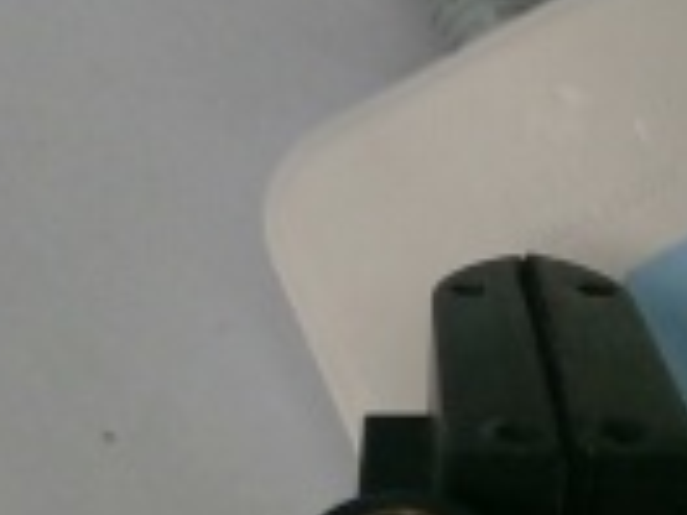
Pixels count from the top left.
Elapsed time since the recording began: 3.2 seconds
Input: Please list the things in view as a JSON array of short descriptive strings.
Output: ["black gripper fingers", "pale cream object with a rounded corner", "grey surface", "partly visible blue object", "partly visible grey-green object"]
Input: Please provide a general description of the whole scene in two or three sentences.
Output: The photo looks past a pair of black gripper fingers towards a pale cream object with a rounded corner, which appears against a plain grey surface. Part of a blue object is visible at the right edge, and part of a grey-green object appears at the top. The image is rather blurred.
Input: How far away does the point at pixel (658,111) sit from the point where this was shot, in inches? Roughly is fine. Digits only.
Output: 5
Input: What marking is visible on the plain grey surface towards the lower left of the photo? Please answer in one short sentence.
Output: There is a small dark spot on the grey surface.
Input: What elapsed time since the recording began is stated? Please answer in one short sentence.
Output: The stated elapsed time is 3.2 seconds.
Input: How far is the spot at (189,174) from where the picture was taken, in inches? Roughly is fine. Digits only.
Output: 7
